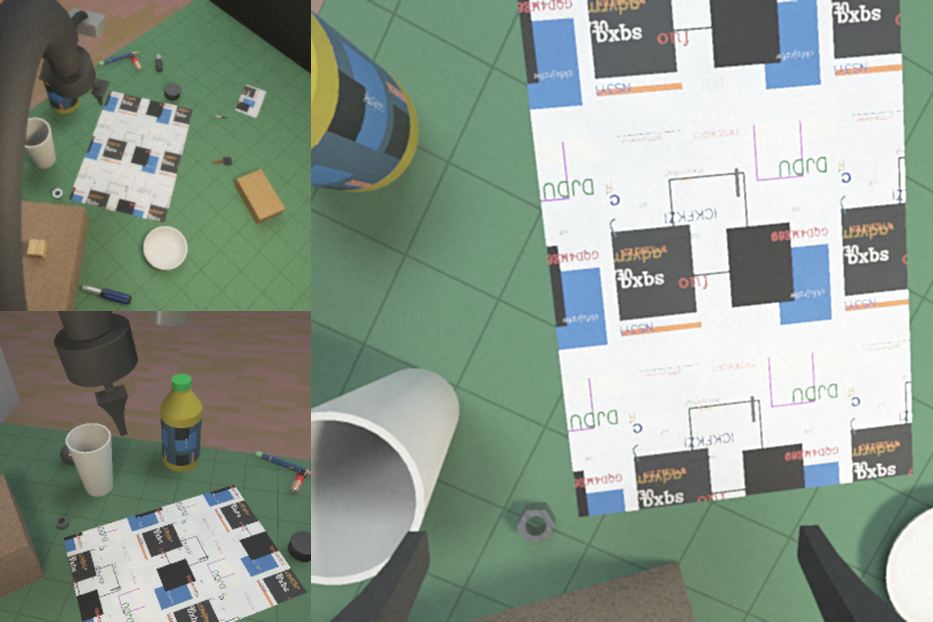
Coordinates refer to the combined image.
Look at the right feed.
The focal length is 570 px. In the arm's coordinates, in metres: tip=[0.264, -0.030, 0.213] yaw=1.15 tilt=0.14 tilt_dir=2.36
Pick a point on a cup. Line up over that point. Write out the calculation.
Cup: at (347, 477)
Going straight down, the gripper lands at: (594, 336)
Gap right in the picture ≈ -0.122 m
Gap up in the picture ≈ -0.059 m
Picture right, in the arm's axes = (cos(yaw), sin(yaw)) = (cos(1.15), sin(1.15)) = (0.408, 0.913)
Picture up, in the arm's axes = (-sin(yaw), cos(yaw)) = (-0.913, 0.408)
Move = gap right × picture right + gap up × picture up = -0.122 × (0.408, 0.913) + (-0.059) × (-0.913, 0.408) = (0.004, -0.135) m
Goal = tip + move = (0.264, -0.030) + (0.004, -0.135) = (0.268, -0.165) m
Length of the move = √(0.004² + (-0.135)²) = 0.135 m
Lined up before the move (within 0.02 m)? 0.135 ≥ 0.02, so no
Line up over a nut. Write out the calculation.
Nut: at (532, 530)
Going straight down, the gripper lands at: (594, 336)
Gap right in the picture ≈ -0.038 m
Gap up in the picture ≈ -0.116 m
Picture right, in the arm's axes = (cos(yaw), sin(yaw)) = (cos(1.15), sin(1.15)) = (0.408, 0.913)
Picture up, in the arm's axes = (-sin(yaw), cos(yaw)) = (-0.913, 0.408)
Move = gap right × picture right + gap up × picture up = -0.038 × (0.408, 0.913) + (-0.116) × (-0.913, 0.408) = (0.090, -0.082) m
Goal = tip + move = (0.264, -0.030) + (0.090, -0.082) = (0.354, -0.112) m
Length of the move = √(0.090² + (-0.082)²) = 0.122 m
Lined up before the move (within 0.02 m)? 0.122 ≥ 0.02, so no
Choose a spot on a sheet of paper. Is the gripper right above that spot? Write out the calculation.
Sheet of paper: at (724, 242)
Going straight down, the gripper lands at: (594, 336)
Gap right in the picture ≈ 0.076 m
Gap up in the picture ≈ 0.054 m
Picture right, in the arm's axes = (cos(yaw), sin(yaw)) = (cos(1.15), sin(1.15)) = (0.408, 0.913)
Picture up, in the arm's axes = (-sin(yaw), cos(yaw)) = (-0.913, 0.408)
Move = gap right × picture right + gap up × picture up = 0.076 × (0.408, 0.913) + 0.054 × (-0.913, 0.408) = (-0.018, 0.091) m
Goal = tip + move = (0.264, -0.030) + (-0.018, 0.091) = (0.246, 0.061) m
Length of the move = √((-0.018)² + 0.091²) = 0.093 m
Lined up (within 0.02 m)? 0.093 ≥ 0.02, so no
